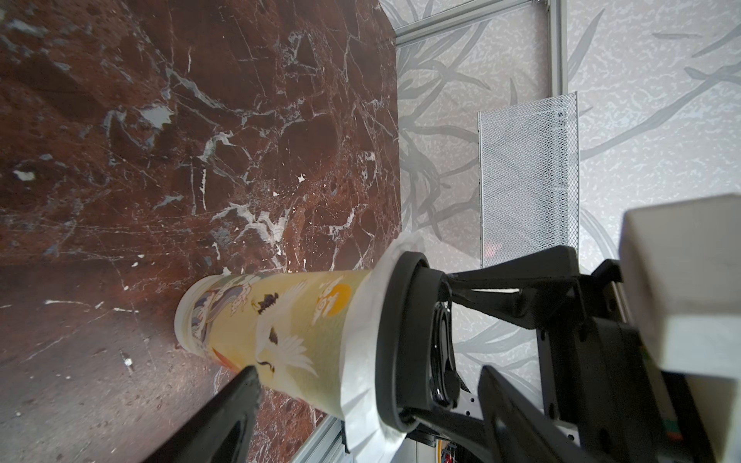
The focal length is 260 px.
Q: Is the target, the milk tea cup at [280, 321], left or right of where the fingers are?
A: left
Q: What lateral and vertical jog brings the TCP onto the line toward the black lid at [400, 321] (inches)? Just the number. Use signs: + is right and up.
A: +0.5, +0.1
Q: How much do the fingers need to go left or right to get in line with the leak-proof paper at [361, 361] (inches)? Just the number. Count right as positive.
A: -0.1
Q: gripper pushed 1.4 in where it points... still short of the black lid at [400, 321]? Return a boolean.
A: False
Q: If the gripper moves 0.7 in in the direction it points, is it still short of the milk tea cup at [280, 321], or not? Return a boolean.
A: True
